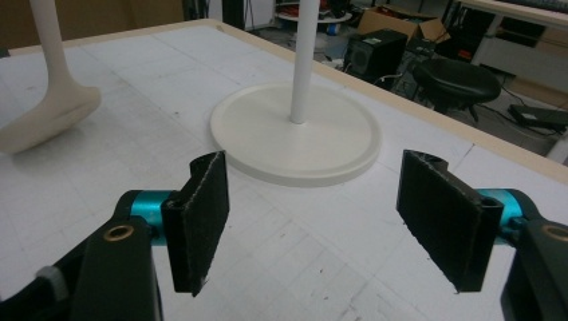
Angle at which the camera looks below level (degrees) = 39
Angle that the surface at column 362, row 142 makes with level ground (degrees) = 2
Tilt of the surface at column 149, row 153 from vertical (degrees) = 90
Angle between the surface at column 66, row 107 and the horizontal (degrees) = 87
